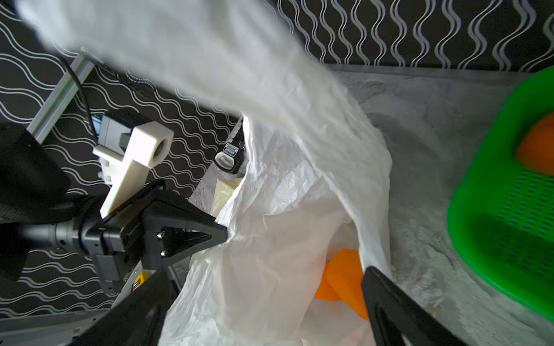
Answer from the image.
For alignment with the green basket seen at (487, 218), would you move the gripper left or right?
right
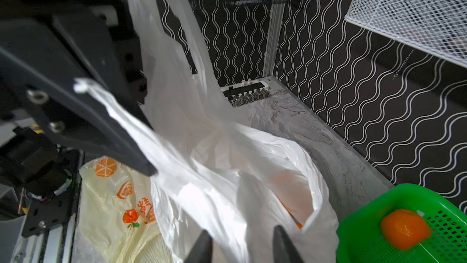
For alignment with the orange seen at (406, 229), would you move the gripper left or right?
right
